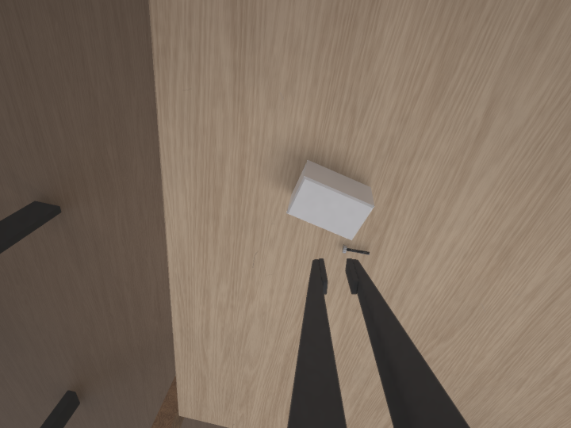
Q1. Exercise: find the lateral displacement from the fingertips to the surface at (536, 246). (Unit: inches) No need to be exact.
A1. 7in right

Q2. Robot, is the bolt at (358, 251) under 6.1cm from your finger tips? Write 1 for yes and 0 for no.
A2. 0

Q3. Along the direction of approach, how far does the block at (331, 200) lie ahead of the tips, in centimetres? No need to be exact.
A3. 9cm

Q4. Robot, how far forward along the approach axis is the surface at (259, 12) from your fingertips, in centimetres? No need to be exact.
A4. 12cm

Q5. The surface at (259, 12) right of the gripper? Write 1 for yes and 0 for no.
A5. 0

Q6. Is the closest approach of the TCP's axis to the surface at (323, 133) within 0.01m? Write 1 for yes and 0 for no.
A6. 0

